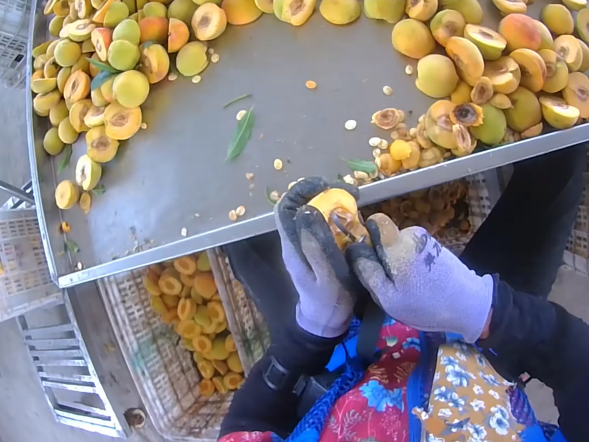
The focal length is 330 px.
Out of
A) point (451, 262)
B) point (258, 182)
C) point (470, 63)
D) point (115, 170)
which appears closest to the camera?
point (451, 262)

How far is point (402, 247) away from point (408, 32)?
0.304 metres

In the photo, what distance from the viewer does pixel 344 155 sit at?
436 mm

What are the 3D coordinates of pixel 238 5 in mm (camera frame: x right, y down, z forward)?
(-80, -334, 428)

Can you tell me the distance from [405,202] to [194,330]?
65.2cm

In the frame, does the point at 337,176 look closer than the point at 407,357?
No

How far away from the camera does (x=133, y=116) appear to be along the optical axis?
485 mm

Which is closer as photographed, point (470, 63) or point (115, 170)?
point (470, 63)

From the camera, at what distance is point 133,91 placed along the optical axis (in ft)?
1.530

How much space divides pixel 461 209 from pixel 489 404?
607 mm

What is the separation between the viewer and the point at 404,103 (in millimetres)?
415

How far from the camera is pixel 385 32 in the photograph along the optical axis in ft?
1.353

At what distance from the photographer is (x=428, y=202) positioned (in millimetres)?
694

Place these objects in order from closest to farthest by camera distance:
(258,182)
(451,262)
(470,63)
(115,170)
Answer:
(451,262)
(470,63)
(258,182)
(115,170)

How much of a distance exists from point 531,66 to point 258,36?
407 mm

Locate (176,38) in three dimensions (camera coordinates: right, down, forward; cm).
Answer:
(-18.3, -29.3, 44.6)

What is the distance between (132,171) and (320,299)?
41.6 centimetres

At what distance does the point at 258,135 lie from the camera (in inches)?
18.17

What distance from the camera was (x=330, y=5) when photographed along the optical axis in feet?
1.311

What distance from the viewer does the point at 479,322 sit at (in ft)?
0.758

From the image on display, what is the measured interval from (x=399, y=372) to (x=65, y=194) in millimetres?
631

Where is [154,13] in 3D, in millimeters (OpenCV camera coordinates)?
(-228, -353, 441)
